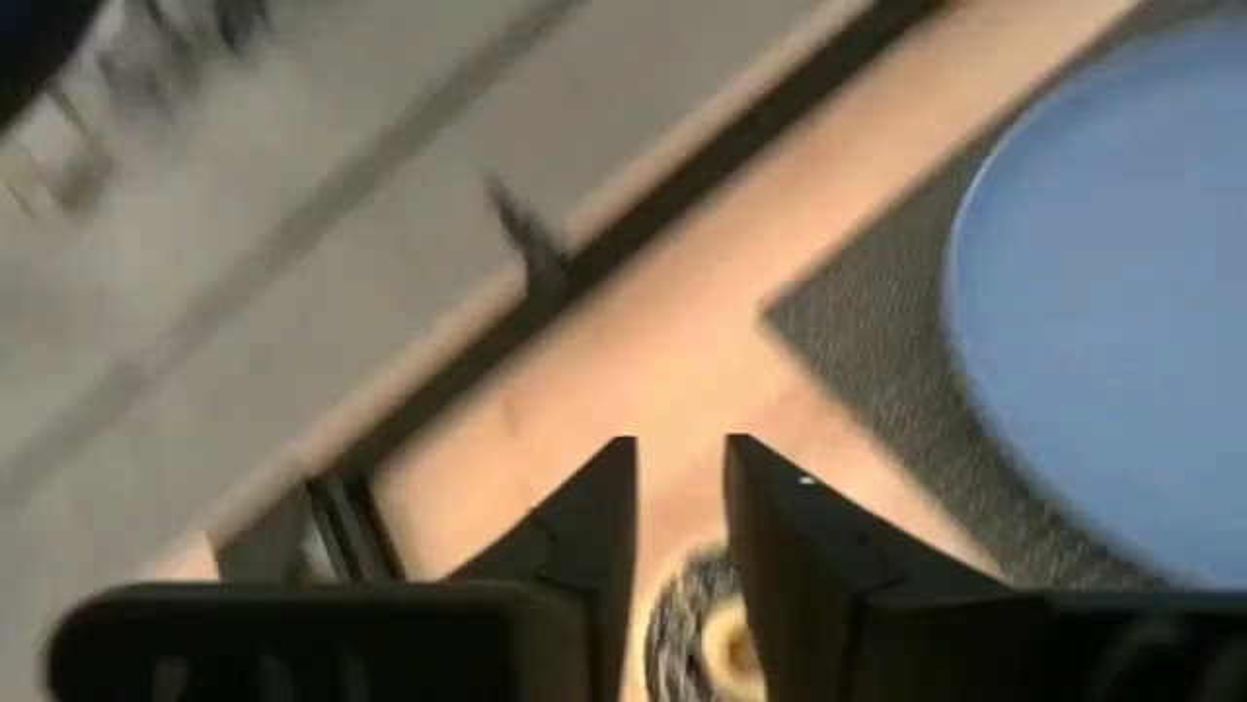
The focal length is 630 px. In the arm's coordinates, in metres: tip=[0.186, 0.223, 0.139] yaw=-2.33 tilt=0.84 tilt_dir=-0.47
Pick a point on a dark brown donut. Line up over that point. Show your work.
Dark brown donut: pixel (696, 634)
Going straight down, the gripper lands at: (770, 564)
Error right in the image ≈ -0.027 m
Error up in the image ≈ -0.021 m
Image right, in the arm's axes = (cos(yaw), sin(yaw)) = (cos(-2.33), sin(-2.33)) = (-0.688, -0.725)
Image up, in the arm's axes = (-sin(yaw), cos(yaw)) = (0.725, -0.688)
Move = error right × image right + error up × image up = -0.027 × (-0.688, -0.725) + (-0.021) × (0.725, -0.688) = (0.003, 0.034) m
Target = tip + move = (0.186, 0.223) + (0.003, 0.034) = (0.189, 0.257) m
Distance to move = √(0.003² + 0.034²) = 0.034 m
Already lined up (within 0.02 m)? 0.034 ≥ 0.02, so no
